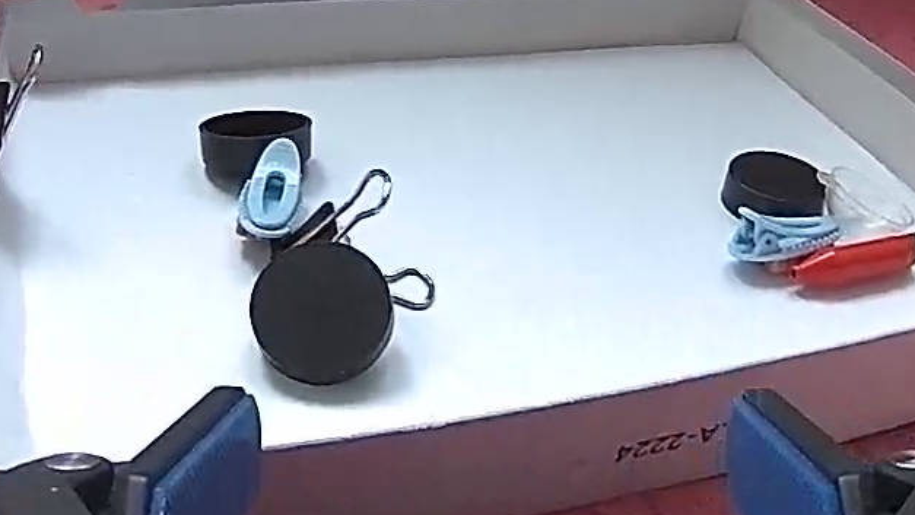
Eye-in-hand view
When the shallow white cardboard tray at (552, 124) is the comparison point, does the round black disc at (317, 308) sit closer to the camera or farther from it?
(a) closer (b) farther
(a) closer
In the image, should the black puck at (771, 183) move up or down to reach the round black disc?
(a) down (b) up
(a) down
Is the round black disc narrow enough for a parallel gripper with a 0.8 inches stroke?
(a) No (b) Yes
(a) No
